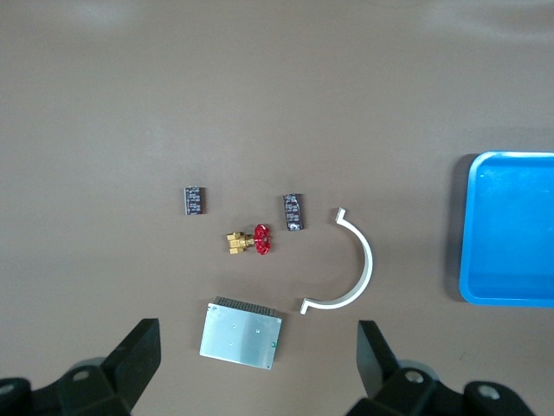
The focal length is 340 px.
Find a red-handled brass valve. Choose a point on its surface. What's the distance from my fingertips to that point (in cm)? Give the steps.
Where the fingertips would meet: pixel (258, 338), depth ≈ 16.4 cm
Red-handled brass valve: pixel (239, 240), depth ≈ 57.8 cm
Ahead = object depth − fingertip depth = 57.8 − 16.4 = 41.4 cm
Right of the fingertips ≈ -5.9 cm
Down from the fingertips ≈ -1.3 cm
Total distance = √(ahead² + right² + down²) = √(41.4² + (-5.9)² + (-1.3)²) = 41.8 cm
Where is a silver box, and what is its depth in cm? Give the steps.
Position in the image: (241, 329)
Edge pixels: (205, 325), (277, 340)
Apparent size = √((277 − 205)² + (340 − 325)²) = 74 px
True size ≈ 12.7 cm
Distance = focal length × true size / apparent size = 340 × 12.7 / 74 = 58.4 cm
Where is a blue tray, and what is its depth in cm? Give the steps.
Position in the image: (506, 270)
Edge pixels: (506, 152), (506, 305)
Apparent size = 305 − 152 = 153 px
True size ≈ 26.1 cm
Distance = focal length × true size / apparent size = 340 × 26.1 / 153 = 58.0 cm
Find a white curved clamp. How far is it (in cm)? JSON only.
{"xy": [352, 295], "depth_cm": 58.4}
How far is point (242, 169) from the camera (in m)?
0.587
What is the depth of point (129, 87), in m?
0.575
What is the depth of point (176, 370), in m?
0.626
